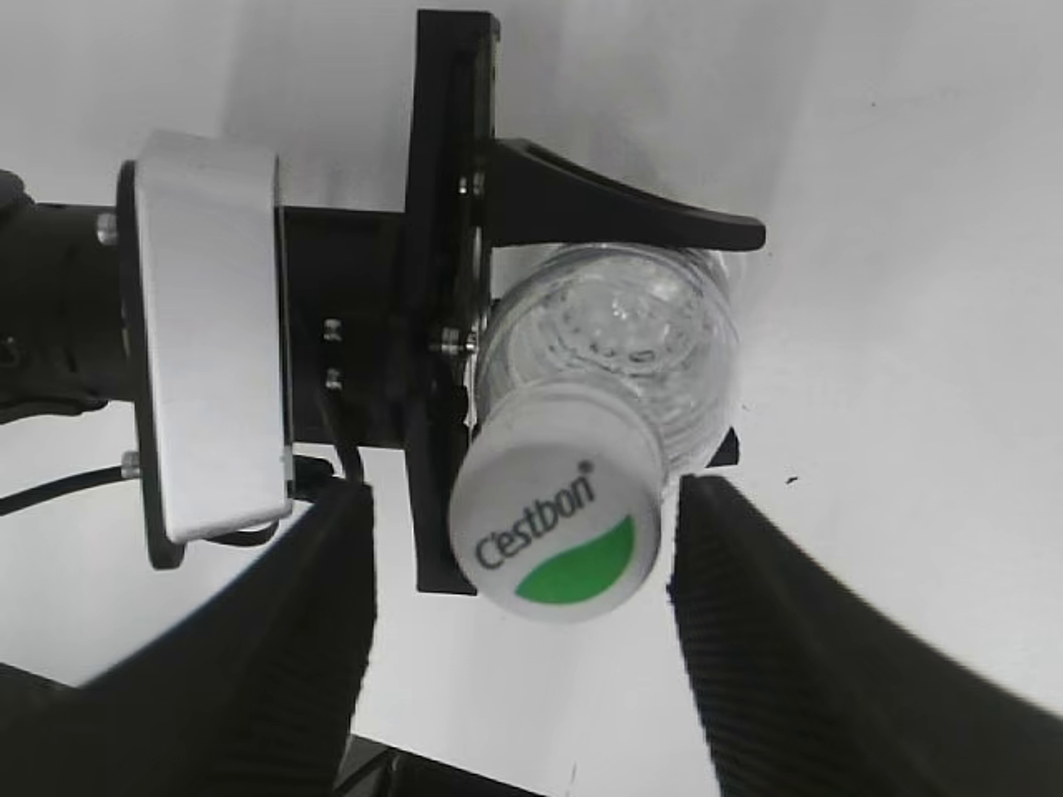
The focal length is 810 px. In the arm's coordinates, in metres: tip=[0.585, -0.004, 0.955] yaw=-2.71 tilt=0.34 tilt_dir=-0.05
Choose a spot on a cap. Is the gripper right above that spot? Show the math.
Cap: at (557, 520)
Where the gripper would land: (527, 538)
Offset right in the picture ≈ 0.004 m
Offset up in the picture ≈ 0.005 m
Picture right, in the arm's axes = (cos(yaw), sin(yaw)) = (cos(-2.71), sin(-2.71)) = (-0.908, -0.418)
Picture up, in the arm's axes = (-sin(yaw), cos(yaw)) = (0.418, -0.908)
Move = offset right × picture right + offset up × picture up = 0.004 × (-0.908, -0.418) + 0.005 × (0.418, -0.908) = (-0.002, -0.006) m
Target = tip + move = (0.585, -0.004) + (-0.002, -0.006) = (0.583, -0.010) m
Length of the move = √((-0.002)² + (-0.006)²) = 0.006 m
Lined up (within 0.02 m)? 0.006 < 0.02, so yes
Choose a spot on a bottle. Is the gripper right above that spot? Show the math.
Bottle: at (623, 341)
Where the gripper would land: (527, 538)
Offset right in the picture ≈ 0.001 m
Offset up in the picture ≈ 0.015 m
Picture right, in the arm's axes = (cos(yaw), sin(yaw)) = (cos(-2.71), sin(-2.71)) = (-0.908, -0.418)
Picture up, in the arm's axes = (-sin(yaw), cos(yaw)) = (0.418, -0.908)
Move = offset right × picture right + offset up × picture up = 0.001 × (-0.908, -0.418) + 0.015 × (0.418, -0.908) = (0.005, -0.014) m
Target = tip + move = (0.585, -0.004) + (0.005, -0.014) = (0.590, -0.018) m
Length of the move = √(0.005² + (-0.014)²) = 0.015 m
Lined up (within 0.02 m)? 0.015 < 0.02, so yes
